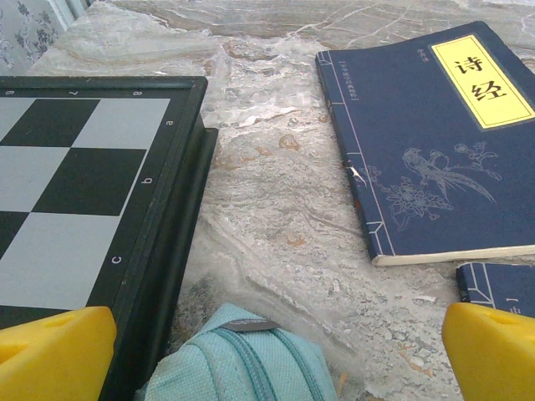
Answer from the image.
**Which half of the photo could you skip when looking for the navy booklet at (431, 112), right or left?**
left

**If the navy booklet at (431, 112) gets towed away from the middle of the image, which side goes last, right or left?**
left

